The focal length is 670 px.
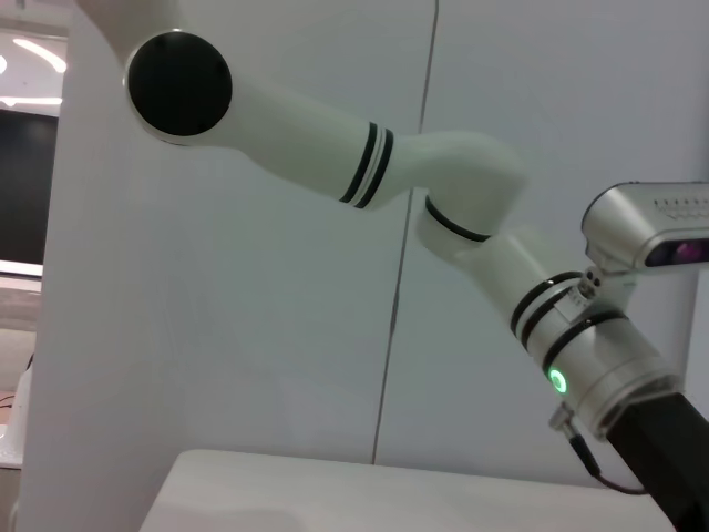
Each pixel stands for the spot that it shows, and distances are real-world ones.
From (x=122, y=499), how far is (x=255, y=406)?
0.174 meters

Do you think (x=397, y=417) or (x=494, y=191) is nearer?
(x=494, y=191)

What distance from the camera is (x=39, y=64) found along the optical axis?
3.506m

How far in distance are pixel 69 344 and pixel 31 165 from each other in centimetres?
331.7

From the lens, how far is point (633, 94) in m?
0.775

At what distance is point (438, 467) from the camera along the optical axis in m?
0.782

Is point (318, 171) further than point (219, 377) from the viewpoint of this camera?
No

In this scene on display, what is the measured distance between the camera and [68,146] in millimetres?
709

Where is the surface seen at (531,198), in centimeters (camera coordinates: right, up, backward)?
(19.4, 7.9, -77.3)

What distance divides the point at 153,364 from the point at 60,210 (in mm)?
190

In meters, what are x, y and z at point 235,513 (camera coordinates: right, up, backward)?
(-0.113, -0.220, -0.604)

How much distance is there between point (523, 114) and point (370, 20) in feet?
0.658

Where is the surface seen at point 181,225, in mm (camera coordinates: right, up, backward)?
(-196, 46, -728)

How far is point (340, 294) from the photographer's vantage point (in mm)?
754

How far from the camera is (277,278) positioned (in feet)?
2.443

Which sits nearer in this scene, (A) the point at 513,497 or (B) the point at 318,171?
(B) the point at 318,171

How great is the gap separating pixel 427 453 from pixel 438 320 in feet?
0.510

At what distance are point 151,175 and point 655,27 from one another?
0.588 metres

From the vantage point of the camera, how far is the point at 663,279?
79.3cm

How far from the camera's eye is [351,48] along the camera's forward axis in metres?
0.738

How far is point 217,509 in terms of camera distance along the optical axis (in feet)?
1.989
